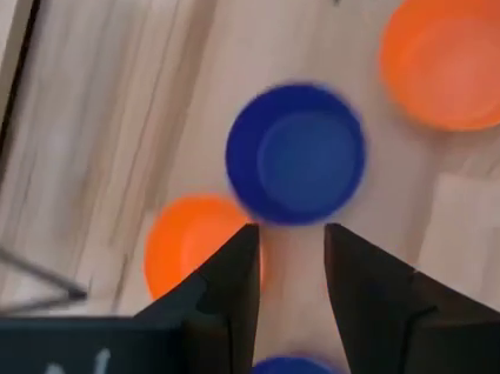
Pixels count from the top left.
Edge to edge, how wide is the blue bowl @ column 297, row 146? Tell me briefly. Somewhere near 12.1 centimetres.
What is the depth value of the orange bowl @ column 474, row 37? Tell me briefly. Depth: 30.4 centimetres.
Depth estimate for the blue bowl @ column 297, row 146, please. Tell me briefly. 35.3 centimetres.
